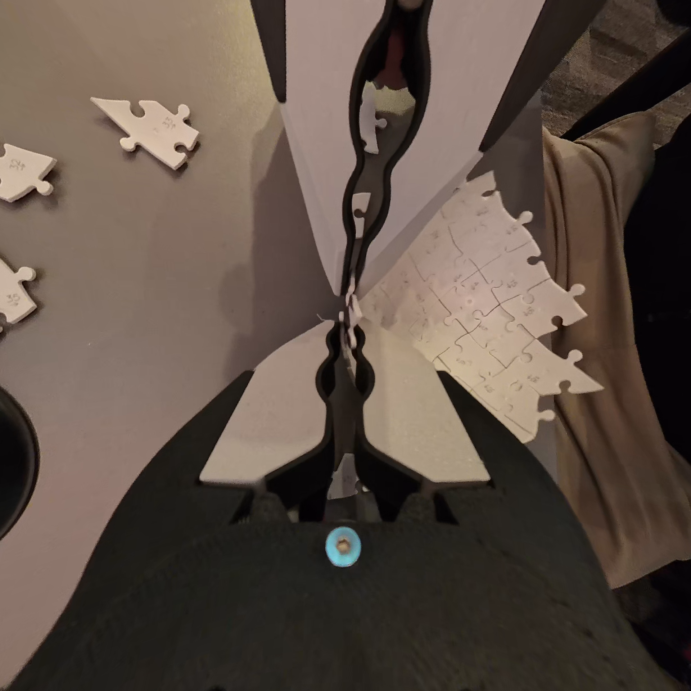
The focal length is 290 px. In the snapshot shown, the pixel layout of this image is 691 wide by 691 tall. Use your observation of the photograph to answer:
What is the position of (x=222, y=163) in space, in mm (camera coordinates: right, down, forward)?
(-64, -95, 151)

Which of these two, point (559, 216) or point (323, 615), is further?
point (559, 216)

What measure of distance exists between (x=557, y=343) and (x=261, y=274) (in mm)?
299

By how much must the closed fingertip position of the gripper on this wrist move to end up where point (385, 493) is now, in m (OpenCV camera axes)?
(0.010, 0.047, -0.071)

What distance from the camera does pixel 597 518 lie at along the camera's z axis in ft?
0.879

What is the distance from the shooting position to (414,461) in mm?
67

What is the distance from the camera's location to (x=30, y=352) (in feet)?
0.409

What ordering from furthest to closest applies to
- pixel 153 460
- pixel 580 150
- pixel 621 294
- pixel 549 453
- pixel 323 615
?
pixel 580 150, pixel 621 294, pixel 549 453, pixel 153 460, pixel 323 615

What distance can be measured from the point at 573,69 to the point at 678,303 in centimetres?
173.3

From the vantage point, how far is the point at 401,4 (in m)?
0.092

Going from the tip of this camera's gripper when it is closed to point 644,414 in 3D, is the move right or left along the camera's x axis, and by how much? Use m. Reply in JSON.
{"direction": "right", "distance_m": 0.267}

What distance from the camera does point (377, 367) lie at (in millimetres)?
96

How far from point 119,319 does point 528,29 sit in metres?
0.174

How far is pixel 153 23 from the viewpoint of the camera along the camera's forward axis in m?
0.142

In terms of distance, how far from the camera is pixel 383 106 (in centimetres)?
18.0

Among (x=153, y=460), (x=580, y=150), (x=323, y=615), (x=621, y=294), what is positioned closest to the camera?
(x=323, y=615)

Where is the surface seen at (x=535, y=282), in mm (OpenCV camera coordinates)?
(103, -34, 157)

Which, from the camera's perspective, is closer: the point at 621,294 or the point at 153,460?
the point at 153,460

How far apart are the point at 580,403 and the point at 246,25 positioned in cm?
38.9

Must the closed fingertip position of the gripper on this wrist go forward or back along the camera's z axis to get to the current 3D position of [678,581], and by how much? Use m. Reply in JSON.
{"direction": "forward", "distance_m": 1.005}

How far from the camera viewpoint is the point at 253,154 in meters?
0.156

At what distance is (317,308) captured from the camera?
165 millimetres

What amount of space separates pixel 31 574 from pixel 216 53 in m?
0.259

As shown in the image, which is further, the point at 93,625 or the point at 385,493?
the point at 385,493

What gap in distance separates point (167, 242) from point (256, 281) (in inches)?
1.77

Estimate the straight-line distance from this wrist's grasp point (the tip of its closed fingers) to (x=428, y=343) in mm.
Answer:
60

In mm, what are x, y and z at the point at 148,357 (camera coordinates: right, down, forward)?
(-94, 6, 139)
